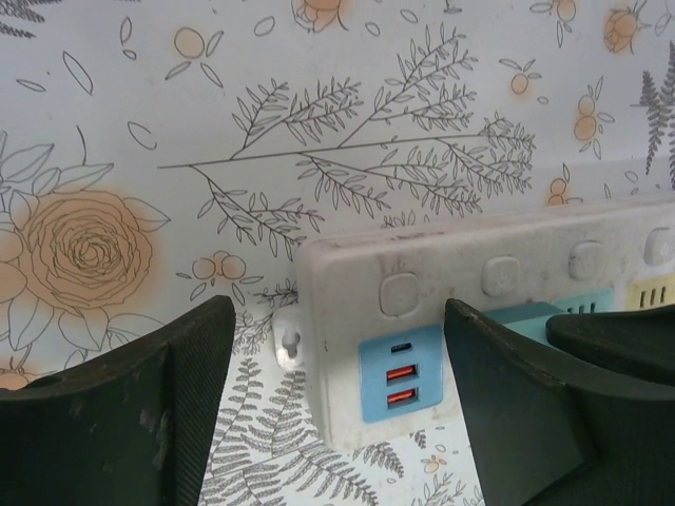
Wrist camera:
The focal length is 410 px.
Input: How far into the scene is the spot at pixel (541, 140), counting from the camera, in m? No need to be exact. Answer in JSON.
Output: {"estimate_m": 0.18}
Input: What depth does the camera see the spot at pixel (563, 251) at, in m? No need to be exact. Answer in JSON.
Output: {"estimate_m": 0.16}
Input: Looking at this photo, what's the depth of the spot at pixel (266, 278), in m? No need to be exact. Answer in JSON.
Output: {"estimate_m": 0.16}
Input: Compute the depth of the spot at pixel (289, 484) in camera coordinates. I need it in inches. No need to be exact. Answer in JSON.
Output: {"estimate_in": 7}
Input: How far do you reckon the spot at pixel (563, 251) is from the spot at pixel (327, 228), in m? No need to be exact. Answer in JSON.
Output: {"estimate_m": 0.09}
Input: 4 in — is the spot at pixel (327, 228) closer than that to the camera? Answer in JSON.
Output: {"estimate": false}
